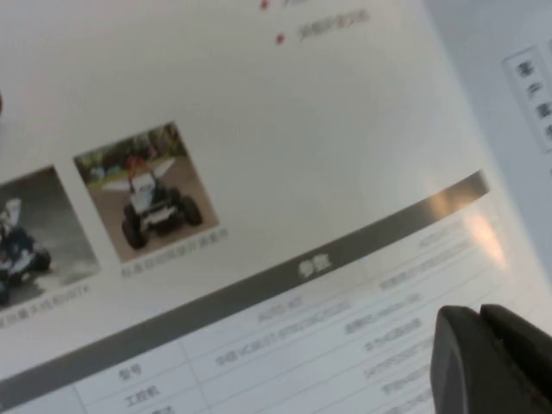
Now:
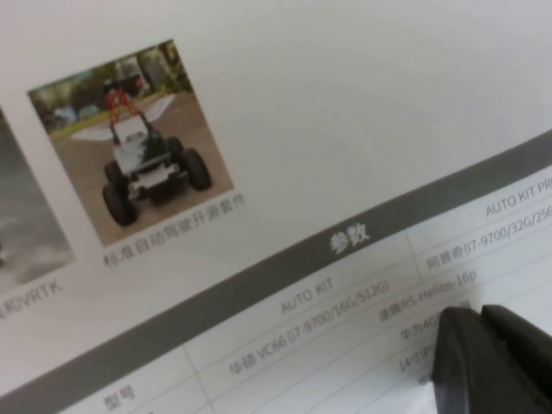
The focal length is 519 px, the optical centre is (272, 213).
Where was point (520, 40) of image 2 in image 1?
[422, 129]
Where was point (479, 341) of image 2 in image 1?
on the gripper
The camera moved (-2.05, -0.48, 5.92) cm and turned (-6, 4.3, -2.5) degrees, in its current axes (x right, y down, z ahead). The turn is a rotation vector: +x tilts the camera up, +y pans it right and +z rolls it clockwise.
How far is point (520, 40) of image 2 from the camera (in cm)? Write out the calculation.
Match in image 1: (422, 129)
Lens distortion: small
Corrected for the turn = (422, 129) rotated by (6, -4.3, 2.5) degrees = (388, 80)
Disparity in x = 388 − 520 = -132 px
Pixels from centre = 388 − 272 = 116 px
Depth = (focal length × move right − pixels from centre × move ahead) ÷ disparity = (519 × (-2.05) − 116 × 5.92) ÷ (-132) = (-1063.95 − 686.72) ÷ (-132) = -1750.67 ÷ (-132) = 13.3 cm
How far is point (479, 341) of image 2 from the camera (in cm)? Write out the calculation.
Match in image 1: it moves with the camera, so can't triangulate
Depth by eye ≈ 9.2 cm
